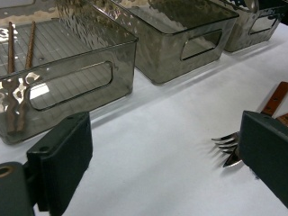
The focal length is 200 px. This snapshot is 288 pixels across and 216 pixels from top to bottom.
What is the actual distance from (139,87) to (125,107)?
0.138ft

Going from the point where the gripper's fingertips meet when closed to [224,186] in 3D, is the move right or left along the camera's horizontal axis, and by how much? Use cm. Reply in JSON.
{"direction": "right", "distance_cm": 6.3}

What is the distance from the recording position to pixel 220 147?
8.31 inches

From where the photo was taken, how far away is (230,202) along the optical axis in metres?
0.171

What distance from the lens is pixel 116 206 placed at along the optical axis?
162 millimetres

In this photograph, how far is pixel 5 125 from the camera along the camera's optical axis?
173 millimetres

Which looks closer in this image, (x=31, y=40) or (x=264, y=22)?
(x=31, y=40)

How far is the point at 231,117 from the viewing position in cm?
24.5

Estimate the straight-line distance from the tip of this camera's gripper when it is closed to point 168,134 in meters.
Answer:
0.108

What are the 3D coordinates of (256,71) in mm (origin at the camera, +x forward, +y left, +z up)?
(325, -193, 62)

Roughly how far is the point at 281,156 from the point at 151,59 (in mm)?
204

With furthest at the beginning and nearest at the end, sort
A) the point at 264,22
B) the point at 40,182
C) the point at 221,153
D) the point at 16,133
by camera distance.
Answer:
the point at 264,22 → the point at 221,153 → the point at 16,133 → the point at 40,182

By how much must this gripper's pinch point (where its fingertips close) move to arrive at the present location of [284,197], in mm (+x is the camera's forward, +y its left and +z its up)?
(-41, -40, -27)

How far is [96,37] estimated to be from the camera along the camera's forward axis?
28.4cm

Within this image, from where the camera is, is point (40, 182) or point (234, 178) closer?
point (40, 182)

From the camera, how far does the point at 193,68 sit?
0.302 metres

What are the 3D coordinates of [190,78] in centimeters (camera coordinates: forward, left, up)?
(29.4, -7.0, 4.4)

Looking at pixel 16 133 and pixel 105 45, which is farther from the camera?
pixel 105 45

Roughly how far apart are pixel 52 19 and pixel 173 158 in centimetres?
35.1

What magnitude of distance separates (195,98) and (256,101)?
9.1cm

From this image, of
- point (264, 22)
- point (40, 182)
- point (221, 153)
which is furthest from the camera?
point (264, 22)

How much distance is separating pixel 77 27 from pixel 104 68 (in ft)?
0.366

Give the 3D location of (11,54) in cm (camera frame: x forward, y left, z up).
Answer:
(28.8, 19.3, 7.8)

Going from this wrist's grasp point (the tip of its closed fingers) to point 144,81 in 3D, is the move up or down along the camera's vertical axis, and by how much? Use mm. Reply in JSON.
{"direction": "up", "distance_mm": 45}

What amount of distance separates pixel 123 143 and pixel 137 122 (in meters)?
0.033

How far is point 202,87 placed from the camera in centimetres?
28.2

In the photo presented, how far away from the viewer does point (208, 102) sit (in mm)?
261
